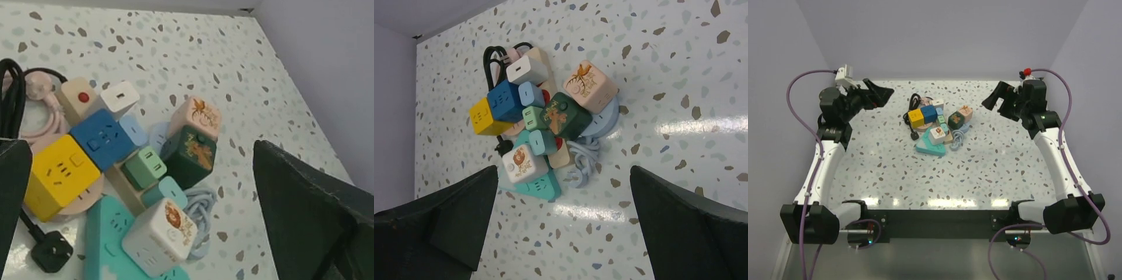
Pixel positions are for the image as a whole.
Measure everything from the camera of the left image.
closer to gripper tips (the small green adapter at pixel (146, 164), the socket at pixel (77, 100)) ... the small green adapter
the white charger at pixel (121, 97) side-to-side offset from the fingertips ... left by 4.1 cm
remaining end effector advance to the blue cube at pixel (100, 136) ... 16.5 cm
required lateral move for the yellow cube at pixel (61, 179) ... left
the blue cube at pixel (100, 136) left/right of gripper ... left
